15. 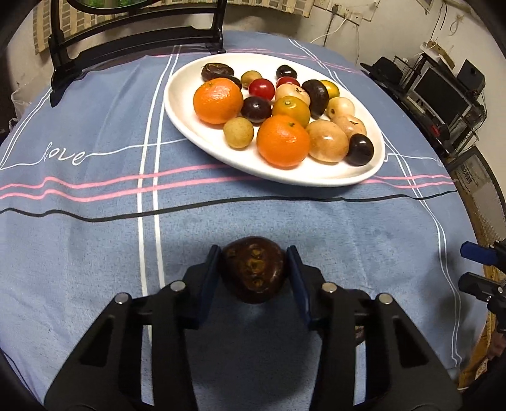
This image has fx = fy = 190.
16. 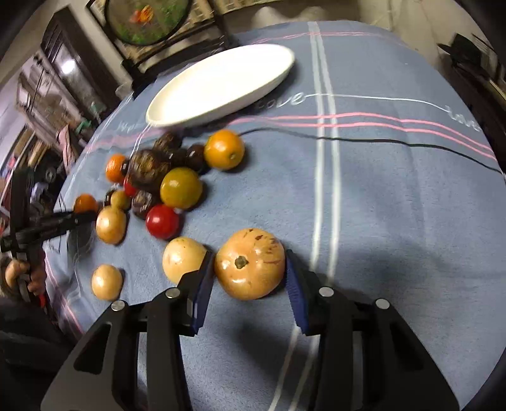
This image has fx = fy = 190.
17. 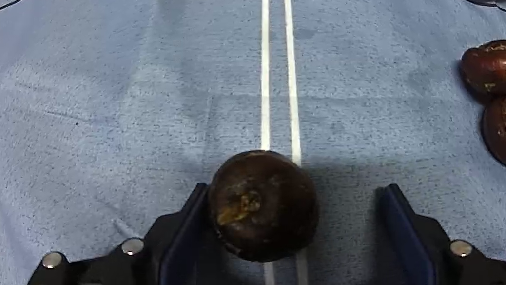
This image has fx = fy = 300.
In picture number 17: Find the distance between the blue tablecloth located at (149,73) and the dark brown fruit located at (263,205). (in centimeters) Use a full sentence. The distance separating the blue tablecloth located at (149,73) and the dark brown fruit located at (263,205) is roughly 9.1 centimeters.
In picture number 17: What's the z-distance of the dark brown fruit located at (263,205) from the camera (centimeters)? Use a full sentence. The distance from the camera to the dark brown fruit located at (263,205) comes out to 9.6 centimeters.
